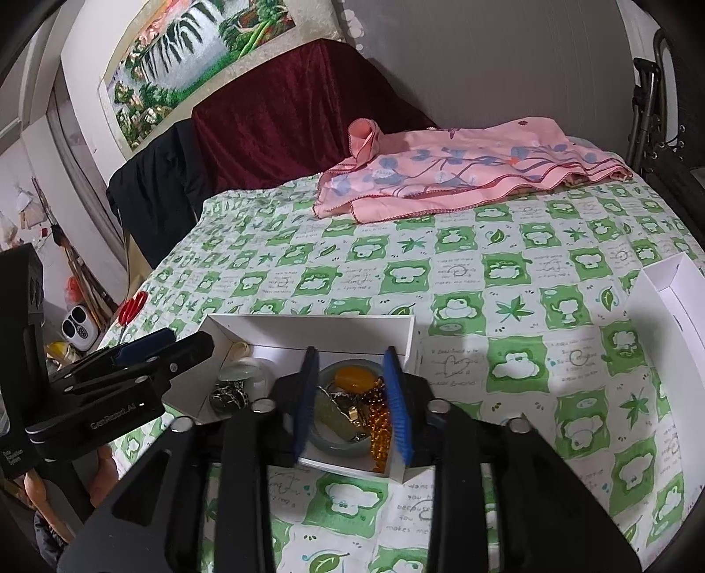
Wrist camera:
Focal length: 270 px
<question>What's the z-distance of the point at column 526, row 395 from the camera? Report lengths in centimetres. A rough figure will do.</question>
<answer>about 14 cm</answer>
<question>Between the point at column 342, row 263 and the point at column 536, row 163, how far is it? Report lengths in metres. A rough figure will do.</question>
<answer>about 0.32 m</answer>
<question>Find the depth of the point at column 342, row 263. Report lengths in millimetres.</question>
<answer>about 293 mm</answer>
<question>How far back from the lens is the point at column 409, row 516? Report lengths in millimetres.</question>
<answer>about 109 mm</answer>
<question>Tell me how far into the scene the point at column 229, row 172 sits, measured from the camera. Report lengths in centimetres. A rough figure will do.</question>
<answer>about 59 cm</answer>
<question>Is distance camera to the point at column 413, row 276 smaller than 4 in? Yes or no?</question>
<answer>no</answer>
